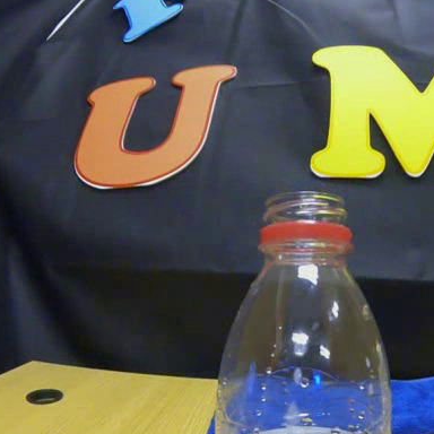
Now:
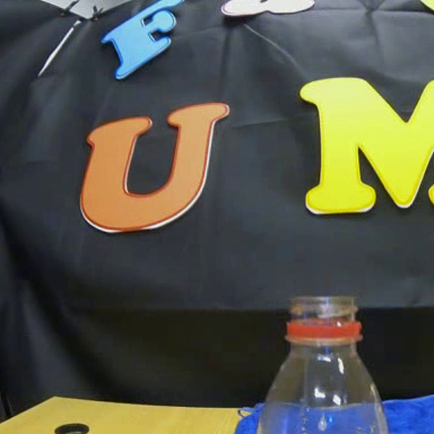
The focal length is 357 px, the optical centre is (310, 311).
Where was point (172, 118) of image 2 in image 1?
[177, 78]
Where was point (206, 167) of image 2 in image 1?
[207, 126]
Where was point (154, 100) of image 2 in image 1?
[160, 61]
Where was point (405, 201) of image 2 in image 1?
[415, 170]
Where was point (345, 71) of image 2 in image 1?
[361, 41]
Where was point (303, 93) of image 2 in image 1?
[315, 57]
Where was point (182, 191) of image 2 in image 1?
[181, 149]
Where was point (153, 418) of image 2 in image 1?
[131, 387]
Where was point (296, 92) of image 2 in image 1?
[308, 56]
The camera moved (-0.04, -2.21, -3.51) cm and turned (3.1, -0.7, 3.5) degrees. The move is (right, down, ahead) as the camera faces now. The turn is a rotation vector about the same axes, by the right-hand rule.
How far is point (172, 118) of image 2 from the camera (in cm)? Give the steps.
In image 1: (177, 78)
Lens distortion: too large to triangulate
Estimated depth ≈ 52.5 cm
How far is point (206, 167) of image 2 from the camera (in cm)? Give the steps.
In image 1: (207, 126)
Lens distortion: too large to triangulate
Estimated depth ≈ 51.4 cm
